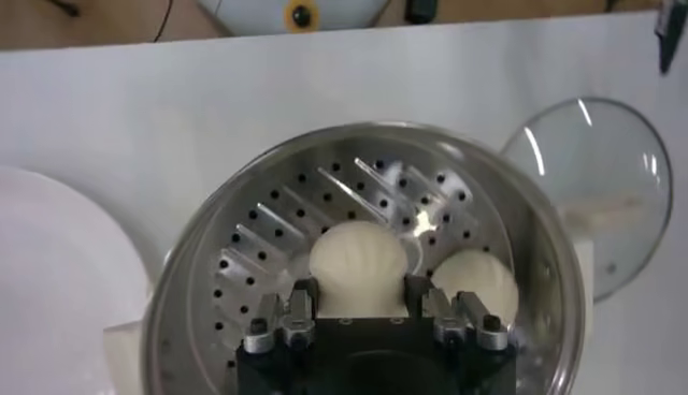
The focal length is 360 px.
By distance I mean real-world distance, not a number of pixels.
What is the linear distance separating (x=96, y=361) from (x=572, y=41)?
27.83 inches

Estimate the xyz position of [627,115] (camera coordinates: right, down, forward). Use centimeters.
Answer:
(38.4, -12.1, 47.9)

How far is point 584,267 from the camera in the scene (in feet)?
0.910

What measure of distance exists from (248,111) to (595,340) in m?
0.585

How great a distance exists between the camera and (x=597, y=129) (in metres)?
0.473

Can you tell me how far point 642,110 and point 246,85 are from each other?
1.728ft

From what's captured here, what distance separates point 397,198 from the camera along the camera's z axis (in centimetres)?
29.3

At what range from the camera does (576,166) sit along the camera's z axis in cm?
47.2

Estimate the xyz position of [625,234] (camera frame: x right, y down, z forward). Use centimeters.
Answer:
(39.4, 4.3, 49.6)

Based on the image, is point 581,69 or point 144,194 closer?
point 144,194

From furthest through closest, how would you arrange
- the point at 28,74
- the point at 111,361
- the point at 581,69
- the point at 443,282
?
the point at 581,69 > the point at 28,74 > the point at 443,282 > the point at 111,361

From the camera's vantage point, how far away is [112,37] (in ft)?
3.376

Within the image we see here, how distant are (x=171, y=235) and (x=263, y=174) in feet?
0.677

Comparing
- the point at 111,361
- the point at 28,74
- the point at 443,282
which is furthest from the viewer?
the point at 28,74

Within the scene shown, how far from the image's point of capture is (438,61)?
1.422 feet

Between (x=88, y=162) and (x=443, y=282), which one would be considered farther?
(x=88, y=162)

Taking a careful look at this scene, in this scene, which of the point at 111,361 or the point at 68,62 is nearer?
the point at 111,361

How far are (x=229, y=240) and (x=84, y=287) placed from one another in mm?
242

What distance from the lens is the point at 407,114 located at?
0.436 metres

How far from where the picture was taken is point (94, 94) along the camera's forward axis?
0.375 m

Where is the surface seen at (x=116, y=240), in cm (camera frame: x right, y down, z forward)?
(-24.7, 4.0, 37.7)

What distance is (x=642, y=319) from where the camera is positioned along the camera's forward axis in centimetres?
52.8

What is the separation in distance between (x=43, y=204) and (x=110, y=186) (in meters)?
0.063
